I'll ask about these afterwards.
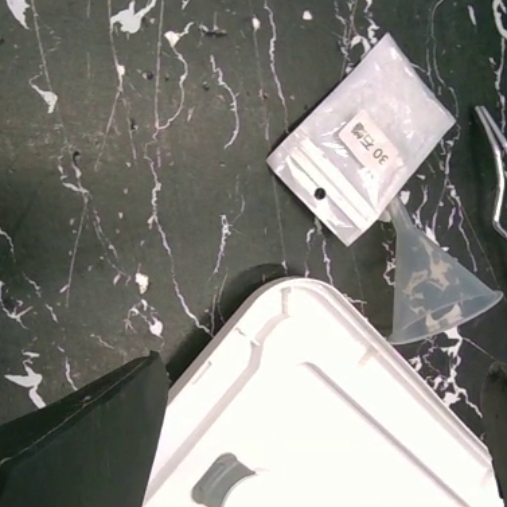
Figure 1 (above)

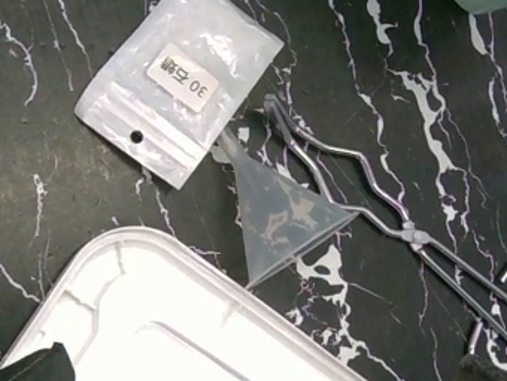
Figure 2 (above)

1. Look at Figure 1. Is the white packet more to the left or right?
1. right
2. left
1
